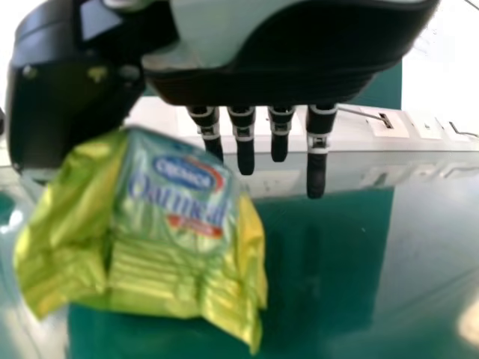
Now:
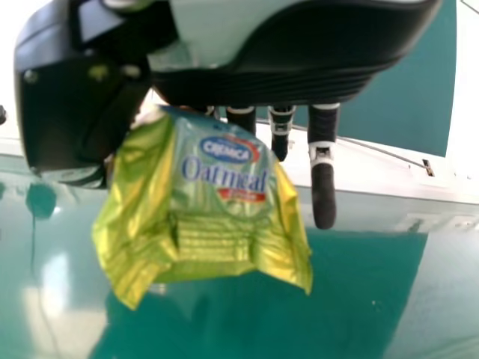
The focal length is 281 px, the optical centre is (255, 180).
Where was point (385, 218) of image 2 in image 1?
[350, 172]
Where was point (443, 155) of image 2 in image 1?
[399, 108]
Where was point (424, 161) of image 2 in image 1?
[381, 114]
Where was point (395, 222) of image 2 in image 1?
[360, 178]
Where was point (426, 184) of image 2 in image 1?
[386, 136]
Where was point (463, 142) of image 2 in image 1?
[417, 94]
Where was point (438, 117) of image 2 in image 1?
[390, 72]
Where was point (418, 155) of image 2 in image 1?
[375, 110]
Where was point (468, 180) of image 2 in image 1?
[426, 129]
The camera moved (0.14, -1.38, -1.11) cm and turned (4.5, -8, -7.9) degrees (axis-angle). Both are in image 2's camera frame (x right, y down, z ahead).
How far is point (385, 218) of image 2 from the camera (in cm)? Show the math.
Match in image 1: (350, 172)
Lens distortion: too large to triangulate
Depth by eye ≈ 39.6 cm
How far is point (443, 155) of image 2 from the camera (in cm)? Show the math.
Match in image 1: (399, 108)
Lens distortion: too large to triangulate
Depth by eye ≈ 63.7 cm
